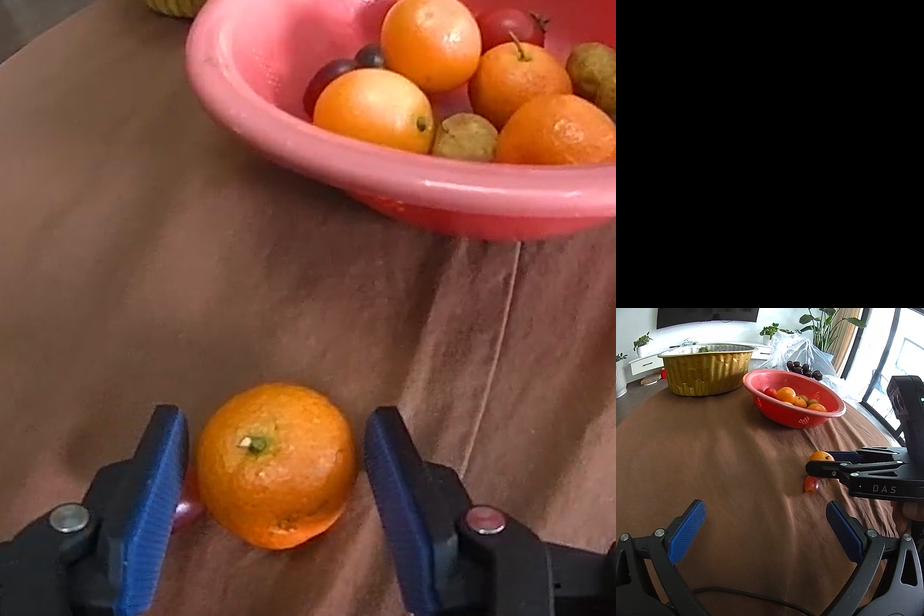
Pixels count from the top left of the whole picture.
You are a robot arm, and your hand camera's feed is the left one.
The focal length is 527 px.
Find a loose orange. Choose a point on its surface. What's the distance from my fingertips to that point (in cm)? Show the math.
Where the fingertips would meet: at (280, 434), depth ~ 12.9 cm
Loose orange: at (276, 465), depth ~ 10.4 cm
Ahead = object depth - fingertip depth = 10.4 - 12.9 = -2.5 cm
Right of the fingertips ~ -0.1 cm
Down from the fingertips ~ 0.0 cm
Distance = sqrt(ahead**2 + right**2 + down**2) = sqrt((-2.5)**2 + (-0.1)**2 + 0.0**2) = 2.5 cm
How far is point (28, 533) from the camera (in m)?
0.071
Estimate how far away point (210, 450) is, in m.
0.111
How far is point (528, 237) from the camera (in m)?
0.134
